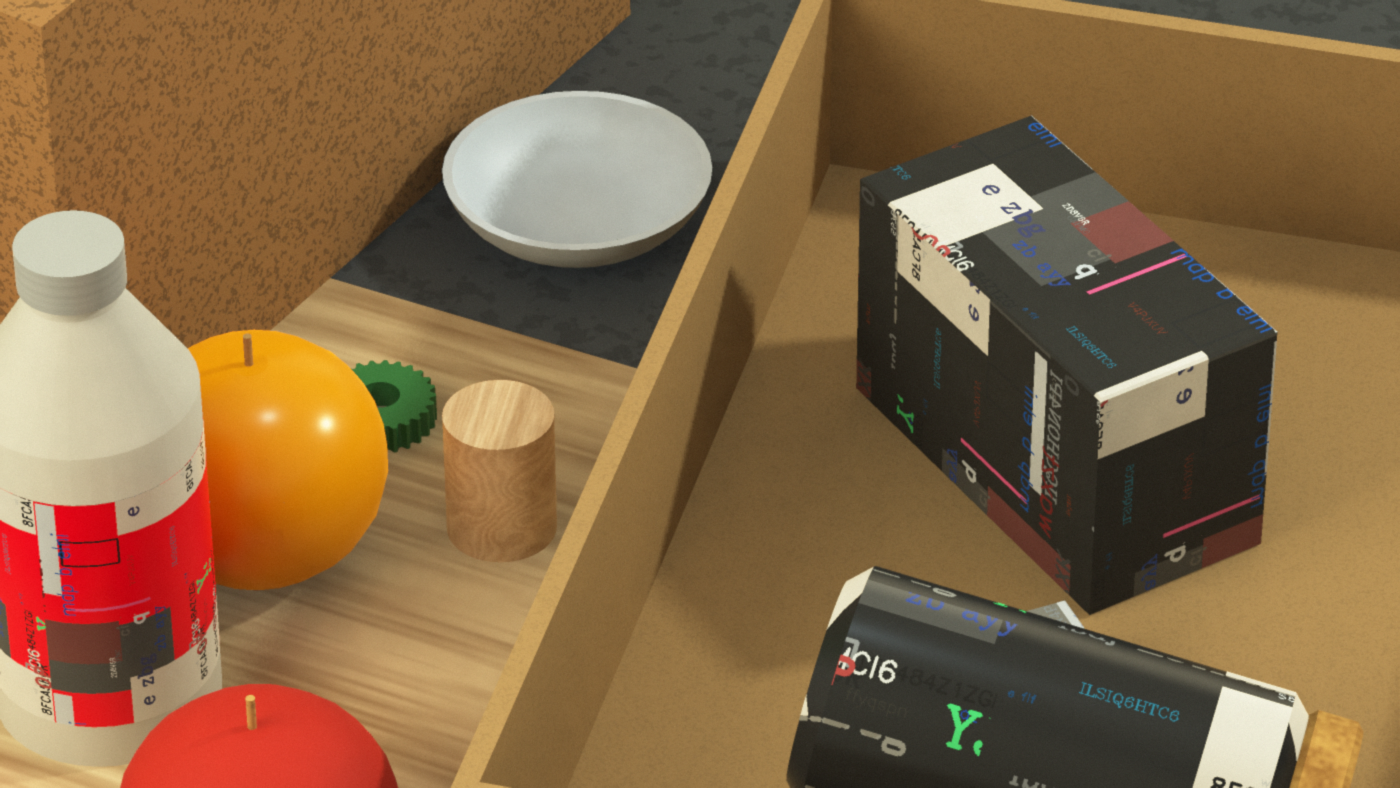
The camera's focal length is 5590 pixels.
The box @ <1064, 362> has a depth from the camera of 1.59 meters.
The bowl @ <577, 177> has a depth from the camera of 1.80 meters.
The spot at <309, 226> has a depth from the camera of 1.74 meters.
